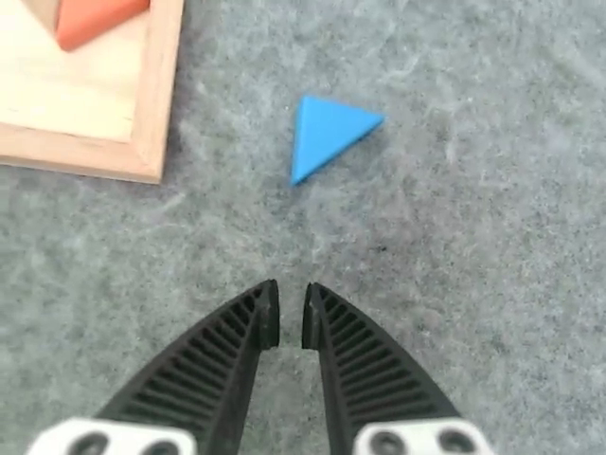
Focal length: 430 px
<question>I want to know how far the point at 338,395 is from the light blue triangle seen at 327,133. I need it in centimetres. Leave out the unit.</question>
<answer>10.4</answer>
<question>How long would a straight line from the point at 551,71 to the point at 389,165 be? I need it in centimetres. Leave out the unit.</question>
<answer>11.1</answer>
<question>Length of the straight line joining the point at 263,217 and the point at 244,231? I need it in centimetres. Leave out the unit.</question>
<answer>0.9</answer>
<question>Is the distance from the camera to the light blue triangle seen at 327,133 greater than the distance to the point at 338,395? (yes/no)</question>
<answer>Yes</answer>
<question>So how far away from us is the point at 551,71 in this picture? I need it in centimetres. Leave out the unit.</question>
<answer>21.9</answer>
<question>Please give distance of the point at 299,15 from the point at 532,423. I need it in centimetres. Leave out the unit.</question>
<answer>19.7</answer>
